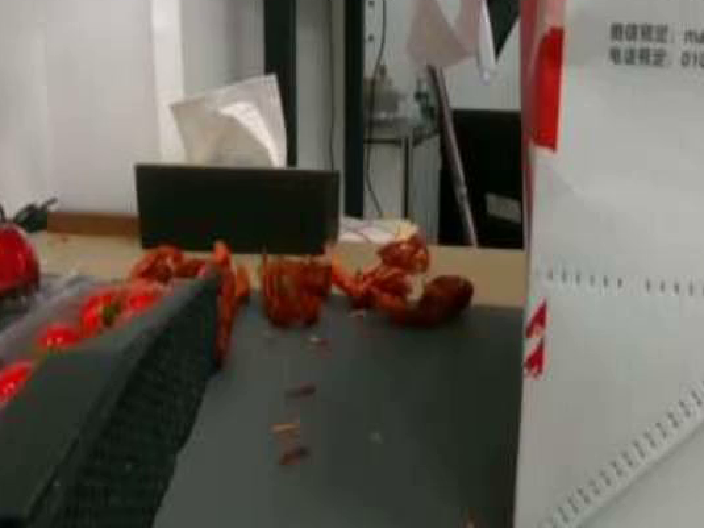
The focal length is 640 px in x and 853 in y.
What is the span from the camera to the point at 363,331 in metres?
0.534

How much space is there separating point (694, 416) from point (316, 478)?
7.78 inches

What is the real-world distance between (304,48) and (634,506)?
979 millimetres

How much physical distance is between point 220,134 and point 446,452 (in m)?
0.534

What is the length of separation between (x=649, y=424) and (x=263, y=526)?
0.603ft

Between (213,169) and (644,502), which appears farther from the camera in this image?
(213,169)

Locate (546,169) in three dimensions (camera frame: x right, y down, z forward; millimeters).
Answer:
(71, -26, 223)

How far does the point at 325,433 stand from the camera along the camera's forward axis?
387 mm

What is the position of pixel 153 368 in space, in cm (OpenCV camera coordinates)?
(-2.9, 1.2, 9.9)

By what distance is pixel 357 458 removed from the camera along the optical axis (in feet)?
1.174

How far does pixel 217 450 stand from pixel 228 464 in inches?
0.72

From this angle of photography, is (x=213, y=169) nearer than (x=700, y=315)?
No

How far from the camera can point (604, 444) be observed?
22.8 centimetres

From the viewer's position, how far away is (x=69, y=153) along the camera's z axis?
91.0 centimetres

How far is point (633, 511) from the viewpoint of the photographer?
22.7 cm

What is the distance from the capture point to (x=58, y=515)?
7.6 centimetres

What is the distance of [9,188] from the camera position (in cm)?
99.7

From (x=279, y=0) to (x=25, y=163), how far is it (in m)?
0.413

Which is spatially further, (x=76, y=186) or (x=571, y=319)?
(x=76, y=186)

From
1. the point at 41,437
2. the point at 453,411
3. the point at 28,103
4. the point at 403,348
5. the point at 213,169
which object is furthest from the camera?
the point at 28,103

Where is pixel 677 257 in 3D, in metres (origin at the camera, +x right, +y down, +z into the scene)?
(0.116, -0.002, 0.212)

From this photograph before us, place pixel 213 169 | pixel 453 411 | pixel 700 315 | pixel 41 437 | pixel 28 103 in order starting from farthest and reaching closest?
pixel 28 103 > pixel 213 169 > pixel 453 411 > pixel 700 315 > pixel 41 437

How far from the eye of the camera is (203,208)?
2.624 feet
